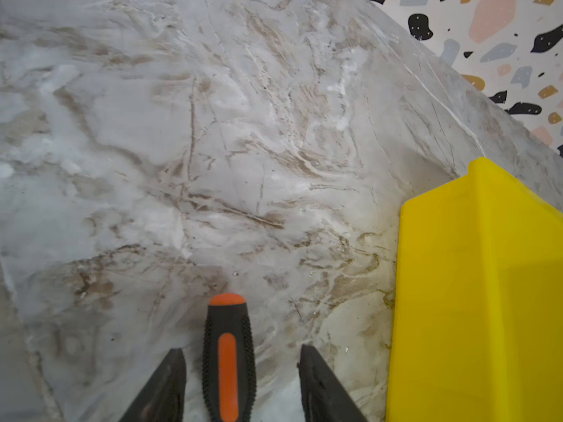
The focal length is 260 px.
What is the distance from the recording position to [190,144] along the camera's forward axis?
0.191m

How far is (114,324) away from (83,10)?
8.51 inches

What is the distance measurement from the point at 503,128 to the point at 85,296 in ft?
1.957

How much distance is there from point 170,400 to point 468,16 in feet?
1.886

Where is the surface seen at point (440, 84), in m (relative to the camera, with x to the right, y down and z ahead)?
(0.225, -0.171, 0.417)

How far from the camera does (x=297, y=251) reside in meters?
0.209

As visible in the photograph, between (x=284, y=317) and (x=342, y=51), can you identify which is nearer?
(x=284, y=317)

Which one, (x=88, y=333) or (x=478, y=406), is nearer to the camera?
(x=88, y=333)

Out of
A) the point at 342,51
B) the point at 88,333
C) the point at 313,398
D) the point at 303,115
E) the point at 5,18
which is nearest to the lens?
the point at 313,398

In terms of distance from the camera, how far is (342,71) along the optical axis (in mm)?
314

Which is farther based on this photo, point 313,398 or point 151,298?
point 151,298

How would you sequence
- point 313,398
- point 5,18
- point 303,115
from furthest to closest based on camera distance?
point 303,115 > point 5,18 > point 313,398

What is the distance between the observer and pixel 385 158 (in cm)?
30.1

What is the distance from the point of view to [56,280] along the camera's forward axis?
12.5 cm

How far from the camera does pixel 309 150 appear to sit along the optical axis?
0.249 m

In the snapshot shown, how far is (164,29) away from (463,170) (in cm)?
37.9

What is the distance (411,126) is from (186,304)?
0.324 metres

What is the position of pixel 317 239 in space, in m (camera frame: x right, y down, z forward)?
(0.028, 0.023, 0.222)

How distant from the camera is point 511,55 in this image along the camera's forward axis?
0.468 meters

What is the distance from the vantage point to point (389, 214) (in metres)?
0.275

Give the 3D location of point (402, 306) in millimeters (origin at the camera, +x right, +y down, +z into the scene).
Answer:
(98, 75, 229)

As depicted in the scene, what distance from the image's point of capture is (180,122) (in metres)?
0.192

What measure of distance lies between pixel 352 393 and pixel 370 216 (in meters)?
0.140
